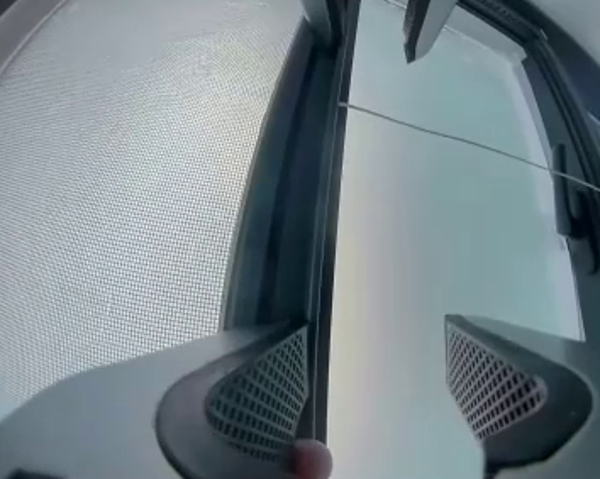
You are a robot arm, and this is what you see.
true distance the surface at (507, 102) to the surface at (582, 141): 13.7 centimetres
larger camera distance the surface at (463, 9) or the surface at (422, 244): the surface at (463, 9)
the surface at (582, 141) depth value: 20.8 centimetres
